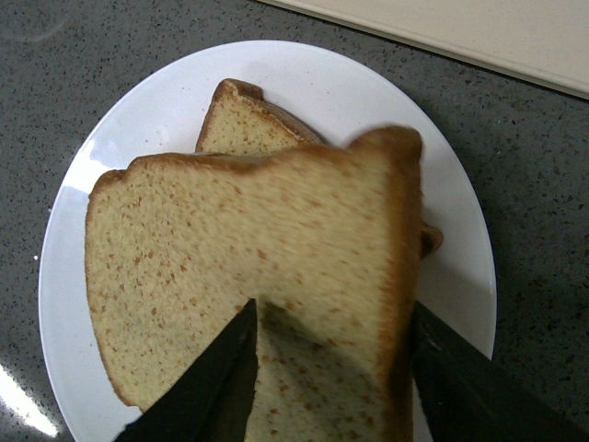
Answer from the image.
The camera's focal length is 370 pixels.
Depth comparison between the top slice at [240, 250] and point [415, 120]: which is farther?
Point [415, 120].
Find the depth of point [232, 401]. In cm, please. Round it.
7 cm.
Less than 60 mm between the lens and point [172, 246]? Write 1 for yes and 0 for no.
0
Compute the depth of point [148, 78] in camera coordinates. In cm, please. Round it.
18 cm.
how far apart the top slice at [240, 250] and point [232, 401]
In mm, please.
46 mm.
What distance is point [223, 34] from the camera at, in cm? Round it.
21 cm.
